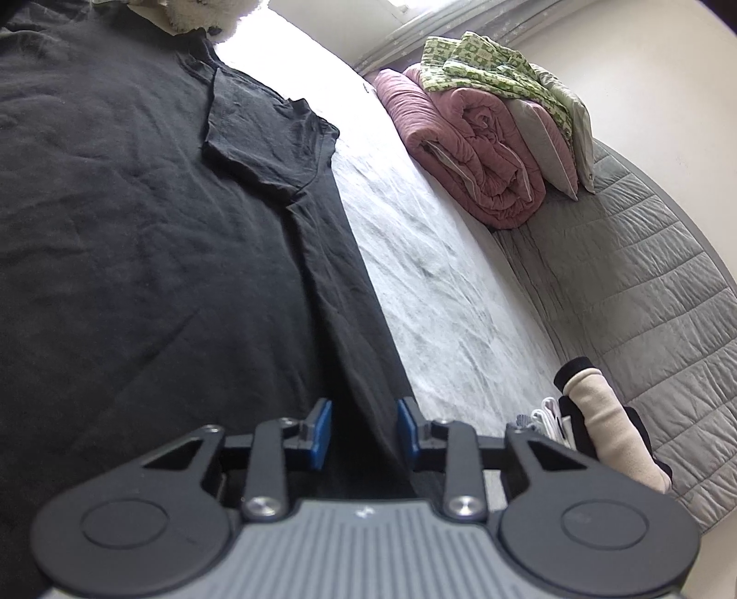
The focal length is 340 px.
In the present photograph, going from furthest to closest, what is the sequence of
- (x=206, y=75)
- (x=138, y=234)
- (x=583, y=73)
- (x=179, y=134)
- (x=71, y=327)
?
(x=583, y=73)
(x=206, y=75)
(x=179, y=134)
(x=138, y=234)
(x=71, y=327)

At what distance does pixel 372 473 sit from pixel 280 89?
0.46m

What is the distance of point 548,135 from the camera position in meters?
0.77

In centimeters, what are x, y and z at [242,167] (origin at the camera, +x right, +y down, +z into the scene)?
(-8.3, -10.7, 20.7)

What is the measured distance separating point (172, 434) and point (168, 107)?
0.22m

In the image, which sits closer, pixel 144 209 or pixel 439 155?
pixel 144 209

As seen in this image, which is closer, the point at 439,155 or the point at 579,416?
the point at 579,416

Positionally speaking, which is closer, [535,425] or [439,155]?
[535,425]

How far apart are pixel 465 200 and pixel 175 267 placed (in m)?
0.96

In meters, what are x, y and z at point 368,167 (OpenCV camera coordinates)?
(0.006, -0.221, 0.451)

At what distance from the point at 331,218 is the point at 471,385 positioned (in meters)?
0.20

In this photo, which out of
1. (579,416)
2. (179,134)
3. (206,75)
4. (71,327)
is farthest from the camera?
(579,416)

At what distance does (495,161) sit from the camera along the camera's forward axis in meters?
0.87

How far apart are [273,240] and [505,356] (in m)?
0.39

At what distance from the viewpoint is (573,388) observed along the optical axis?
0.31m

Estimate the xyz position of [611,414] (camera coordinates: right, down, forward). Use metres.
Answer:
(0.240, 0.087, 0.263)

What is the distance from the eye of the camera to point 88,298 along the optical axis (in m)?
0.10

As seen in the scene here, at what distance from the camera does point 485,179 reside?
0.92 metres

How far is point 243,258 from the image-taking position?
173 millimetres

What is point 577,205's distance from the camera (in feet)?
3.15

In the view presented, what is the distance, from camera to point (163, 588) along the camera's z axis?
0.04m

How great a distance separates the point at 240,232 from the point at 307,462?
13.6 centimetres

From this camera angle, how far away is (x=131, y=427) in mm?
91
